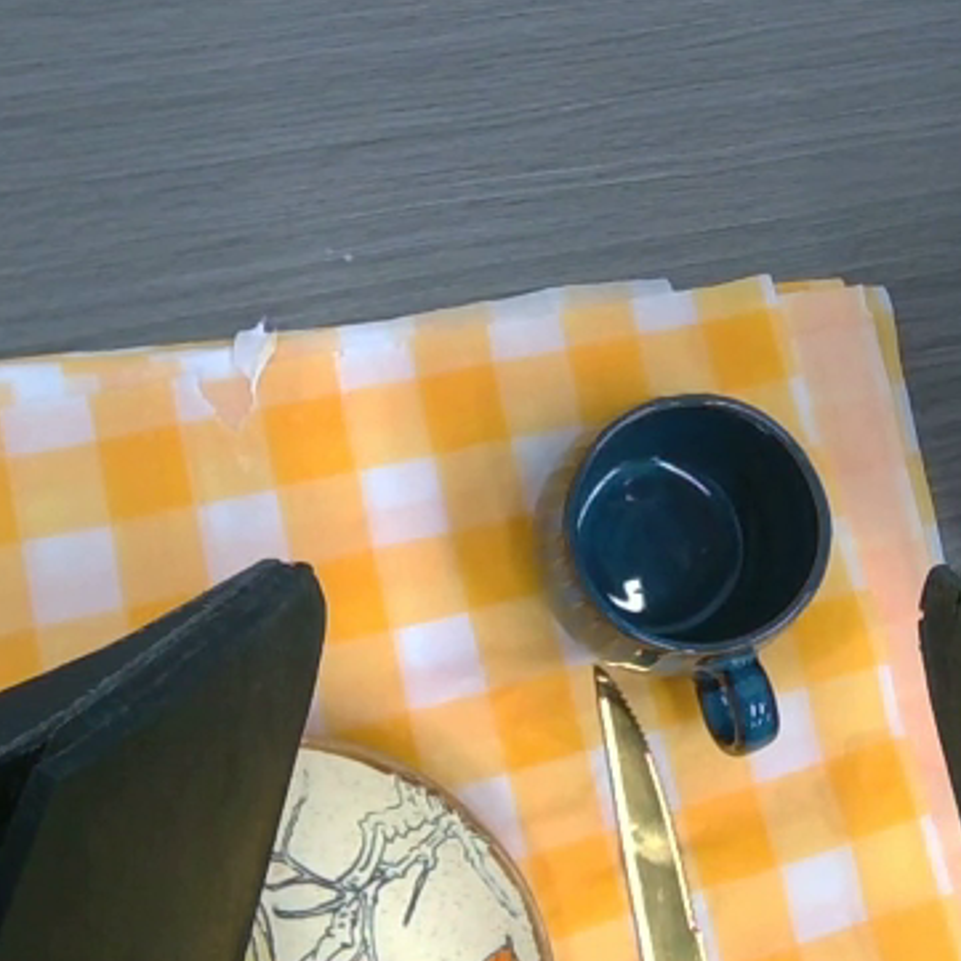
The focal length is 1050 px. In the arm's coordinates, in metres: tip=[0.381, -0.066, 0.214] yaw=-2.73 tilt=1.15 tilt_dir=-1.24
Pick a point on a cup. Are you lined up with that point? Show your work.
Cup: at (682, 520)
Where the gripper would land if lowered vertically: (511, 670)
Offset right in the picture ≈ 0.055 m
Offset up in the picture ≈ 0.050 m
Picture right, in the arm's axes = (cos(yaw), sin(yaw)) = (cos(-2.73), sin(-2.73)) = (-0.916, -0.400)
Picture up, in the arm's axes = (-sin(yaw), cos(yaw)) = (0.400, -0.916)
Move = offset right × picture right + offset up × picture up = 0.055 × (-0.916, -0.400) + 0.050 × (0.400, -0.916) = (-0.030, -0.068) m
Target = tip + move = (0.381, -0.066) + (-0.030, -0.068) = (0.351, -0.134) m
Distance to move = √((-0.030)² + (-0.068)²) = 0.074 m
Lined up (within 0.02 m)? 0.074 ≥ 0.02, so no
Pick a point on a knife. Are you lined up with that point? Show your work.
Knife: at (672, 946)
Where the gripper would land if lowered vertically: (511, 670)
Offset right in the picture ≈ 0.052 m
Offset up in the picture ≈ -0.083 m
Picture right, in the arm's axes = (cos(yaw), sin(yaw)) = (cos(-2.73), sin(-2.73)) = (-0.916, -0.400)
Picture up, in the arm's axes = (-sin(yaw), cos(yaw)) = (0.400, -0.916)
Move = offset right × picture right + offset up × picture up = 0.052 × (-0.916, -0.400) + (-0.083) × (0.400, -0.916) = (-0.081, 0.055) m
Target = tip + move = (0.381, -0.066) + (-0.081, 0.055) = (0.300, -0.011) m
Distance to move = √((-0.081)² + 0.055²) = 0.098 m
Lined up (within 0.02 m)? 0.098 ≥ 0.02, so no
